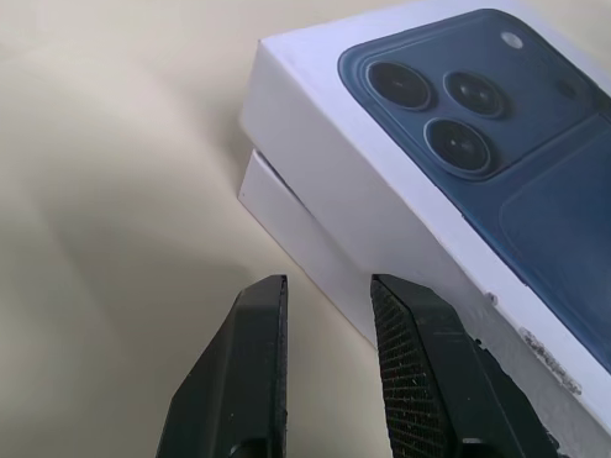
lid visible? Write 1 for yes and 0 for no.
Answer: 1
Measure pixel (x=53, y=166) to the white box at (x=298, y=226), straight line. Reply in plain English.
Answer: They're about 0.070 meters apart.
